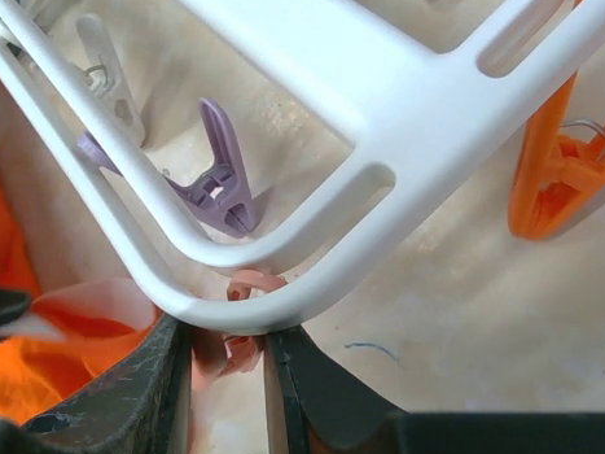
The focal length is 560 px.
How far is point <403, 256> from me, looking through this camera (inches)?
7.3 in
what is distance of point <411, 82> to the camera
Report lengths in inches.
4.6 in
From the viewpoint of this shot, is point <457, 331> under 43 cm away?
yes
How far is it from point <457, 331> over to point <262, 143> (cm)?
9.5 cm
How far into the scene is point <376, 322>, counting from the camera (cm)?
18.7 cm
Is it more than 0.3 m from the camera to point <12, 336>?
no
